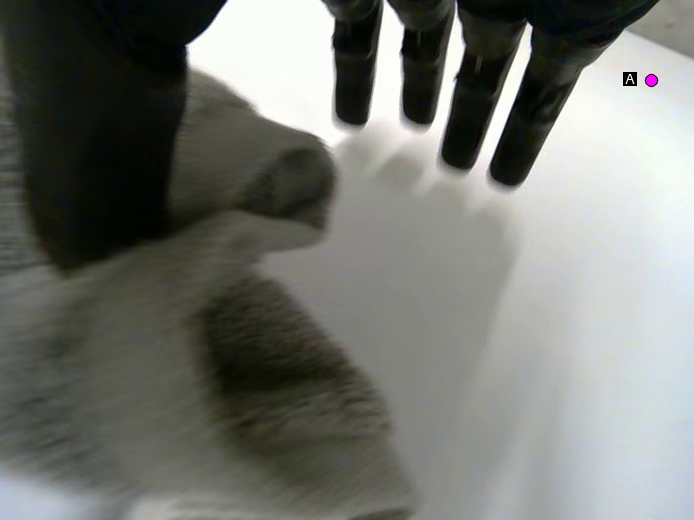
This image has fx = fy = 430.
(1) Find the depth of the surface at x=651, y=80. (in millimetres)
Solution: Approximately 387 mm.
